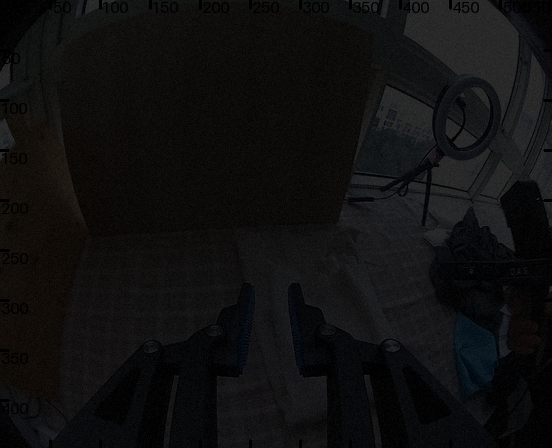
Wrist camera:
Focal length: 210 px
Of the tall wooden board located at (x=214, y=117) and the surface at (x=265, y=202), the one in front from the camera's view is the tall wooden board located at (x=214, y=117).
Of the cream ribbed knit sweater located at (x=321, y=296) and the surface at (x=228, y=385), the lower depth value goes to the surface at (x=228, y=385).
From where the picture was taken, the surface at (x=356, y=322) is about 29 centimetres away.
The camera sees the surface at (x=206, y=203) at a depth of 31 centimetres.
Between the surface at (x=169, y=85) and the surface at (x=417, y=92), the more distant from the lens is the surface at (x=417, y=92).
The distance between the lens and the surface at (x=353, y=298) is 32 centimetres.
